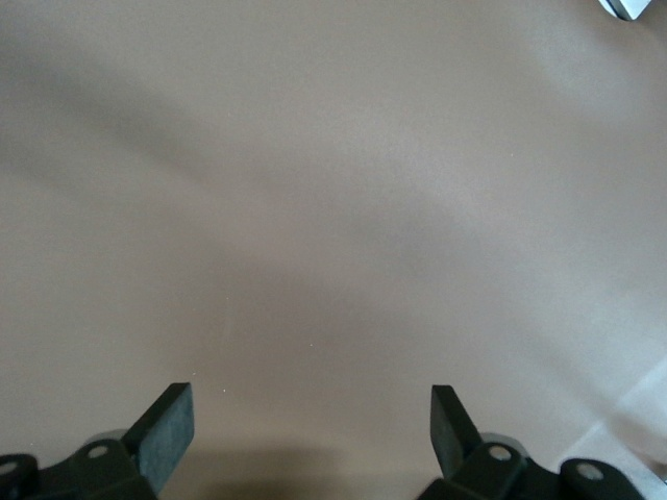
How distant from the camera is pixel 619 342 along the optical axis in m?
0.513

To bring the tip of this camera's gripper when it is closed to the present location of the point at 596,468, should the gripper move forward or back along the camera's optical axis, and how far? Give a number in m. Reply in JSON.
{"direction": "back", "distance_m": 0.069}

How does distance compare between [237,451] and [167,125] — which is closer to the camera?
[167,125]

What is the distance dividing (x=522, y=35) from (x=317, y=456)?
1.533ft

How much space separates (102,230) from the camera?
305 mm

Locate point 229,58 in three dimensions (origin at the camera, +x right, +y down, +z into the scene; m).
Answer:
(-0.074, -0.136, 0.278)

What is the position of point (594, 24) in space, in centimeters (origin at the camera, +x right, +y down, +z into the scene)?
(21.3, -19.0, 33.1)

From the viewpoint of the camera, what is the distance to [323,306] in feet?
1.252

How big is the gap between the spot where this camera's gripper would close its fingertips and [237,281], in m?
0.203

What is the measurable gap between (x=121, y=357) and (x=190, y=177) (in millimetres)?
175

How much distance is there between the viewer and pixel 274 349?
15.29 inches

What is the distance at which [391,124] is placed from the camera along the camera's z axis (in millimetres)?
325

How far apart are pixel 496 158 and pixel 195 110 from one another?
0.838 ft

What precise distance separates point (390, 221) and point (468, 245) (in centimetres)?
8.9

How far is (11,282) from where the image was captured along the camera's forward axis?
0.305m

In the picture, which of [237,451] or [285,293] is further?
[237,451]

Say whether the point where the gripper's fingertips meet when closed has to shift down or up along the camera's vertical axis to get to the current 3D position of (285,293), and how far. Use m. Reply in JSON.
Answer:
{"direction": "up", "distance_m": 0.027}

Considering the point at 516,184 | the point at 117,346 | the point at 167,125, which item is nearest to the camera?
the point at 167,125

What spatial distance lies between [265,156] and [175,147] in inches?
2.56

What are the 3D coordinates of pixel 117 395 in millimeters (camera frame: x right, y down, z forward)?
(-202, 129, 368)

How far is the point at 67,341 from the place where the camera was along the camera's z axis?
335 millimetres

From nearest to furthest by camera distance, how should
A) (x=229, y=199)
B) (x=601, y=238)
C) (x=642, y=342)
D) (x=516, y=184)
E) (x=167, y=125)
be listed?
1. (x=167, y=125)
2. (x=229, y=199)
3. (x=516, y=184)
4. (x=601, y=238)
5. (x=642, y=342)

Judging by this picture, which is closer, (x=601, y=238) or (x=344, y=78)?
(x=344, y=78)

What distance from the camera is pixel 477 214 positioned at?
380 mm

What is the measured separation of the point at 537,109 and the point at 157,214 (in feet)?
1.080

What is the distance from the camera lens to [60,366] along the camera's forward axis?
34.3cm

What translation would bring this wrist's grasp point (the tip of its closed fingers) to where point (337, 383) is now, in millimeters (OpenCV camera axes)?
(11, 74, 262)
